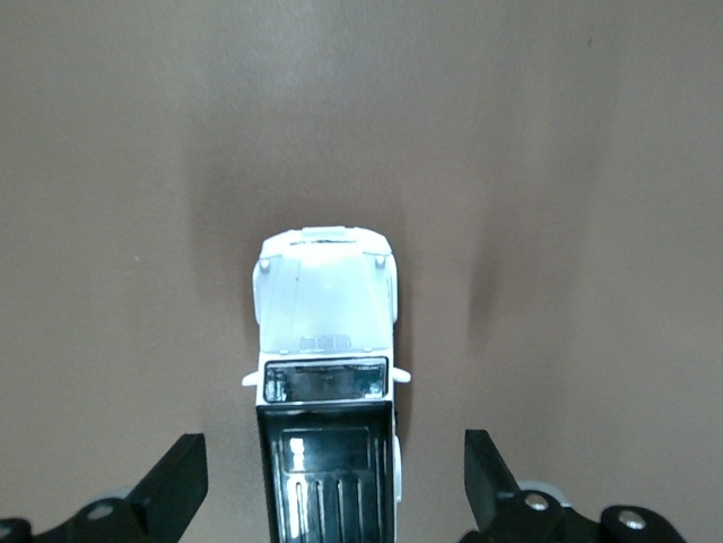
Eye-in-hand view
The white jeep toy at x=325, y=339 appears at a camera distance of 150mm.
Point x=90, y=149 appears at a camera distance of 168mm.
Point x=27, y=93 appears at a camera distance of 163mm.
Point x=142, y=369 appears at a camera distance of 189mm.
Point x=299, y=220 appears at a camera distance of 175mm.
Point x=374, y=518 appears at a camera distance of 146mm.
